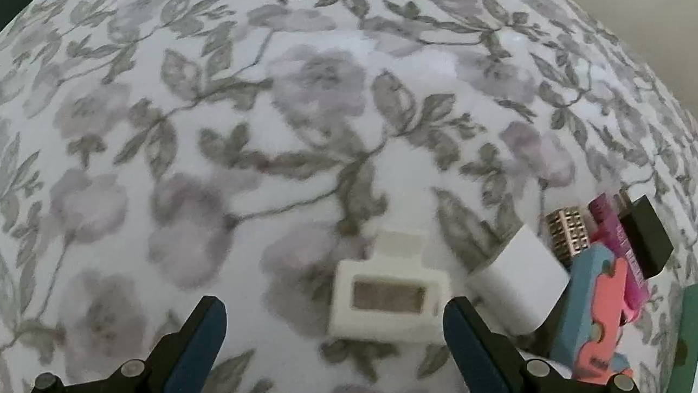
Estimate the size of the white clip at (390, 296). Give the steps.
Real size ~ 4.7 cm
Endpoints: (386, 341), (397, 231)
Size in the image = sqrt((397 - 386)**2 + (341 - 231)**2) = 111 px
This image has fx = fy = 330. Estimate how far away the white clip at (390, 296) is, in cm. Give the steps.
Distance = focal length * real size / size in the image = 330 * 4.7 / 111 = 14.0 cm
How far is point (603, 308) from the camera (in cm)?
12.5
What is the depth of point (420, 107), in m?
0.200
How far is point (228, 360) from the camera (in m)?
0.143
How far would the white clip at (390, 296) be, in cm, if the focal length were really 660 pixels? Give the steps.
Distance = focal length * real size / size in the image = 660 * 4.7 / 111 = 27.9 cm
